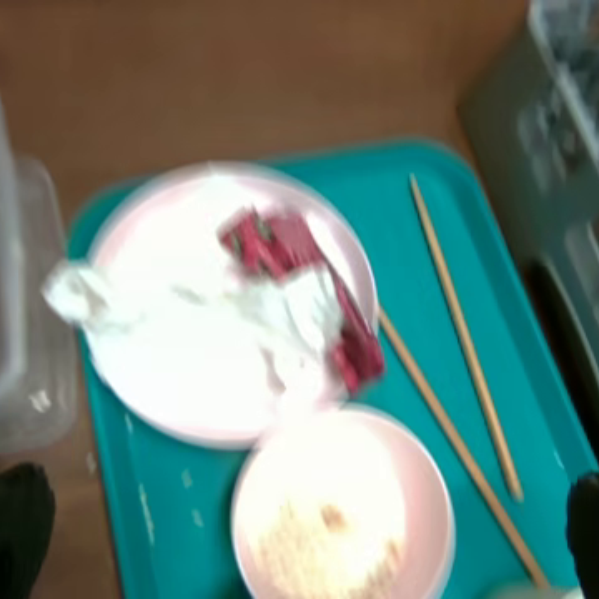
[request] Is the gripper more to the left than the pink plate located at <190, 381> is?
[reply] No
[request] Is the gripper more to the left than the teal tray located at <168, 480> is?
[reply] No
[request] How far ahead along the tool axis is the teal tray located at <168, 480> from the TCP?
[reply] Approximately 17.0 centimeters
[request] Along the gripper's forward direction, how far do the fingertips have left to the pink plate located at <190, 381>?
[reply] Approximately 21.1 centimeters
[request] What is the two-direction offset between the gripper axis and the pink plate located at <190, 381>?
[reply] 7.6 centimeters to the left; 12.2 centimeters down
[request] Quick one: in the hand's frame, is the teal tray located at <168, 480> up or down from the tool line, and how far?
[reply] 16.4 centimeters down
